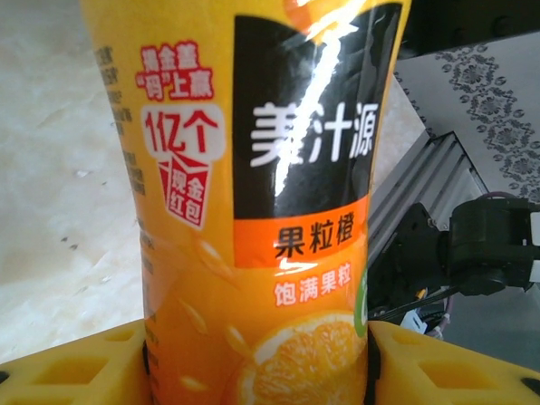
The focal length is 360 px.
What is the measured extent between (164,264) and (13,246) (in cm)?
22.0

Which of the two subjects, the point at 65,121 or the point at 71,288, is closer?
the point at 71,288

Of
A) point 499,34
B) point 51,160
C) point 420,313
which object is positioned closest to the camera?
point 499,34

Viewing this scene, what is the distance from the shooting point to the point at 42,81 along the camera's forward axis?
0.858 ft

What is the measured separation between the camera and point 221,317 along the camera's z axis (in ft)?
0.198

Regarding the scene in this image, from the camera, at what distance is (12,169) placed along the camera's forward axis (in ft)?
0.772

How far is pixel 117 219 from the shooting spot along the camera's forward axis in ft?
0.876

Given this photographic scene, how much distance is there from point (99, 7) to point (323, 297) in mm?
59

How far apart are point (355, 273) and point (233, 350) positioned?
2.7cm

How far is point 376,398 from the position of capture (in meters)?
0.083

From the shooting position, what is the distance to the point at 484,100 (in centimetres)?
58.1

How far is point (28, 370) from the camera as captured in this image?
0.207 feet

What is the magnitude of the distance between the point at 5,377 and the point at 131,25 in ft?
0.206

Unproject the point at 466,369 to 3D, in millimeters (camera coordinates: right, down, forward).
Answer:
(39, 33, 70)

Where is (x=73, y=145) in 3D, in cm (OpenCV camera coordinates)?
(-14.7, -4.3, 26.3)

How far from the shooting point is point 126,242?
10.50 inches

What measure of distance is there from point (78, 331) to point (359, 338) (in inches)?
8.88

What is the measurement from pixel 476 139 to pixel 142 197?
68.2 centimetres

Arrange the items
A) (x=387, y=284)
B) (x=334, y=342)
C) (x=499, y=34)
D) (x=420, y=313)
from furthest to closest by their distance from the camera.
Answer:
(x=420, y=313)
(x=387, y=284)
(x=499, y=34)
(x=334, y=342)

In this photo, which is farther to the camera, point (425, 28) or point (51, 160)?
point (51, 160)

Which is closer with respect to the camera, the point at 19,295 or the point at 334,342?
the point at 334,342

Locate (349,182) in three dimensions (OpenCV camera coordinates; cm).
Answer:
(1.4, -0.3, 6.3)

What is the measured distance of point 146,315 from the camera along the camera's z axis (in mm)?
72
